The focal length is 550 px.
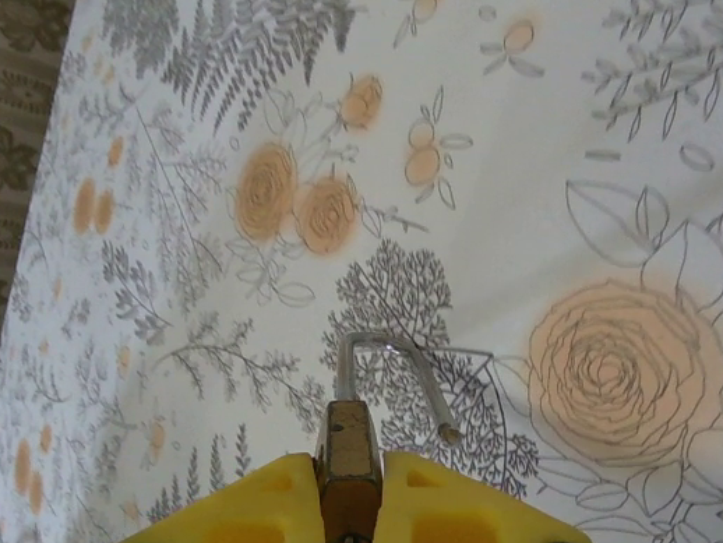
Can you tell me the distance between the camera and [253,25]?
24.2cm

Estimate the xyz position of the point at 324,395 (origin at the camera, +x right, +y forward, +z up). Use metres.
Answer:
(-0.012, 0.179, -0.041)

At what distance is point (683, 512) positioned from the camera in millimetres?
106

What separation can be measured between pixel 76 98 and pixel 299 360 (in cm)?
34.6

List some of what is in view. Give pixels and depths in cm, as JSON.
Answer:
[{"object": "padlock", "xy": [346, 451], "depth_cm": 8.8}]

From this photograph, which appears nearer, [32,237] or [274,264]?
[274,264]

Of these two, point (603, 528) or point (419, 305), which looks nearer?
point (603, 528)

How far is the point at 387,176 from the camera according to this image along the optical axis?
173mm

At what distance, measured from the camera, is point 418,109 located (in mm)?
168

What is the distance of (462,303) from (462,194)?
0.099 feet

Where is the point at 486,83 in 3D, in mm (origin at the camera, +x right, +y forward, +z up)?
(34, 152, 52)

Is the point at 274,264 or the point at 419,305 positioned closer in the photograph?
the point at 419,305

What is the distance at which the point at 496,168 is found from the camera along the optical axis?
146 mm

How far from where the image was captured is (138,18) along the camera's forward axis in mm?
344

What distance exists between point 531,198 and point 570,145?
0.015m

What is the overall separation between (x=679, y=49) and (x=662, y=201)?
3.3cm

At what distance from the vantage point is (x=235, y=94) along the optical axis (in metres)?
0.245

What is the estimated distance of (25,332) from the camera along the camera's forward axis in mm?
431
